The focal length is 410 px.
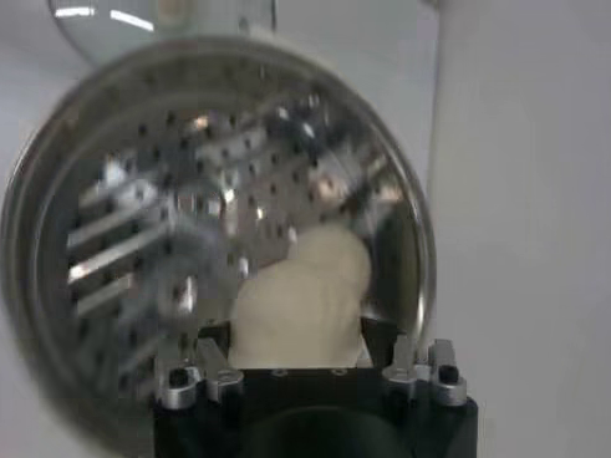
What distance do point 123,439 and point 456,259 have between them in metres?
0.439

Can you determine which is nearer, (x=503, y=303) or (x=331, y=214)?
(x=331, y=214)

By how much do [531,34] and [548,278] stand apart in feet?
1.040

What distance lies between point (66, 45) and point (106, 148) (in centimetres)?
24.4

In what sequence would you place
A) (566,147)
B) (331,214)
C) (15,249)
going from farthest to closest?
(566,147) > (331,214) > (15,249)

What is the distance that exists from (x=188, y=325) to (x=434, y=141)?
1.596 ft

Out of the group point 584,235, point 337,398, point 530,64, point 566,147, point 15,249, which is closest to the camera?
point 337,398

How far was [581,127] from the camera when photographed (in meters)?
0.442

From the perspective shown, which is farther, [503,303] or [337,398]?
[503,303]

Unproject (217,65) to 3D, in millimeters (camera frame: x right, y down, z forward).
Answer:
(-68, -126, 315)

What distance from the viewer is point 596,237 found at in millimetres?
398

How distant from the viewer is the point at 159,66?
28.1cm

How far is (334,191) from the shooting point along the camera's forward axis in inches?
14.79

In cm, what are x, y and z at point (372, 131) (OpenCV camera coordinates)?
(5.3, -7.7, 33.1)

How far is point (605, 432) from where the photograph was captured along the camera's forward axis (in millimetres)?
347

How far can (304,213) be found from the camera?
36.4cm

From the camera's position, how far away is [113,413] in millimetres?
260

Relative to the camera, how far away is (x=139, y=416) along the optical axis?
0.921 feet

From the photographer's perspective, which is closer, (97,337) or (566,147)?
(97,337)

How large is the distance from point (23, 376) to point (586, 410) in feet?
1.683

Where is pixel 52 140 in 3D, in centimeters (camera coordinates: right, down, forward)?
(-15.2, -5.4, 24.0)

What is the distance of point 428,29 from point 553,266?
0.429 m

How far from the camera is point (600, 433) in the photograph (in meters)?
0.349
